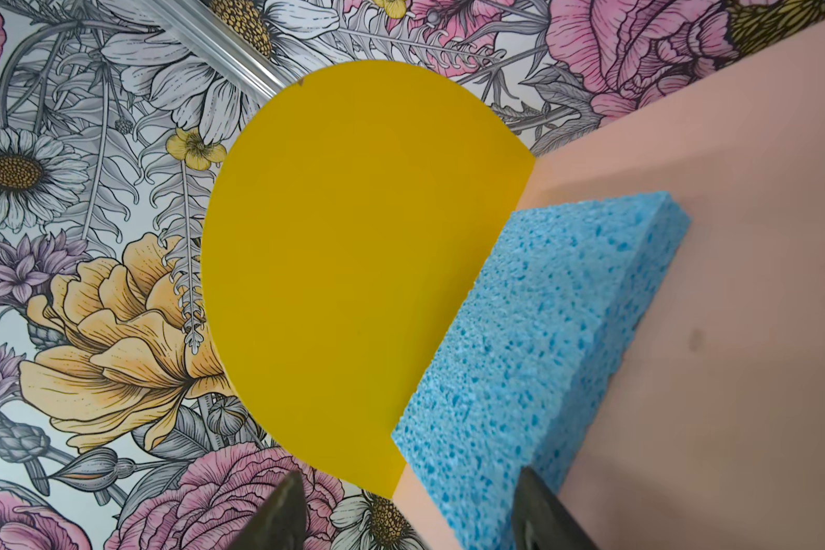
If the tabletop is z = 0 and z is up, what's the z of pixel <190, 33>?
0.343 m.
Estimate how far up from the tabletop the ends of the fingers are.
0.044 m.
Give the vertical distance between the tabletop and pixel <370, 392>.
0.035 m.
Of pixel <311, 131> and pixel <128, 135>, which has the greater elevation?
Pixel <128, 135>.
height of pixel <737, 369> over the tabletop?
0.000 m.
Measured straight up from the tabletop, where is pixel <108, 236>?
0.278 m.
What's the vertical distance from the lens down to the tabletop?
0.102 m.
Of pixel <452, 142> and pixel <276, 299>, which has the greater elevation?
Pixel <276, 299>.
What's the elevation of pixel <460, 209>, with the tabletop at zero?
0.034 m.
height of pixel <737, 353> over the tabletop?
0.000 m.
